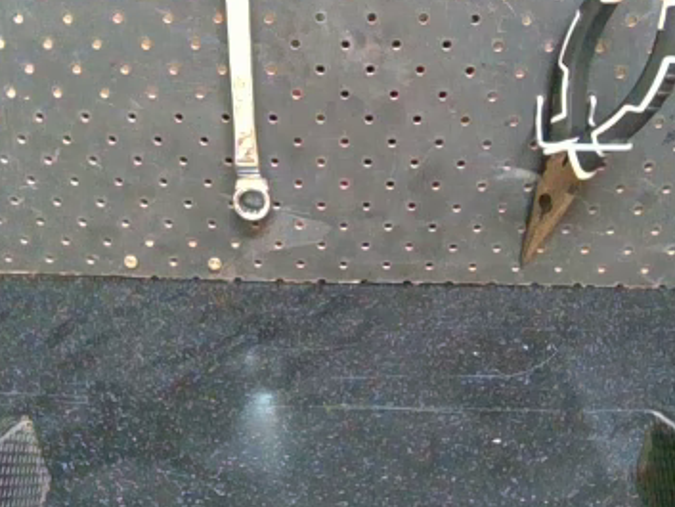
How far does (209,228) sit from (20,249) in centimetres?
12.2

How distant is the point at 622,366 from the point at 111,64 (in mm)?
312

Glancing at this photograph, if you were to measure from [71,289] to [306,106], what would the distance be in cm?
18.6

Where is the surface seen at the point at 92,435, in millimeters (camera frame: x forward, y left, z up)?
(289, 114, -84)

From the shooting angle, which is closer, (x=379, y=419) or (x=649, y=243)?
(x=379, y=419)

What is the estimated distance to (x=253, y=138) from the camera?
1.094 feet

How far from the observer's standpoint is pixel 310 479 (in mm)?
271

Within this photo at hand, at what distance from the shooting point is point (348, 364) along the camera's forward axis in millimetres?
329

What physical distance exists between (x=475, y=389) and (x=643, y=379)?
8.7 cm

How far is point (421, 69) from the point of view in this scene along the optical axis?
321mm

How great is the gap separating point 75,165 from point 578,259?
302 mm

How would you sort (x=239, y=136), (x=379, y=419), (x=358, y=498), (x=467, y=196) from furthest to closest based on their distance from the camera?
(x=467, y=196), (x=239, y=136), (x=379, y=419), (x=358, y=498)

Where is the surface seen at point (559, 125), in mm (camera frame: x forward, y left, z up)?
(322, -116, 67)

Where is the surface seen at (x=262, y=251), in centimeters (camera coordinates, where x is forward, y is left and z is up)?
(37.8, 4.5, 0.2)

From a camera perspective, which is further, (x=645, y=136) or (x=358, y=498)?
(x=645, y=136)

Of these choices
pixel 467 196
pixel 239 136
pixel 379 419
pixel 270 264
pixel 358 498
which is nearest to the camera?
pixel 358 498

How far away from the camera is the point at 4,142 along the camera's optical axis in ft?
1.13

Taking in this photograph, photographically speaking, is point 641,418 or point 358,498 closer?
point 358,498

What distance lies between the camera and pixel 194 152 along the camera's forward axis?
34.6 centimetres

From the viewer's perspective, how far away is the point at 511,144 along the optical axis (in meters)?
0.34

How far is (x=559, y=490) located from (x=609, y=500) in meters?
0.02

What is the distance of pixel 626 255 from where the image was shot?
374 millimetres

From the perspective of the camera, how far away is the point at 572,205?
1.176 ft
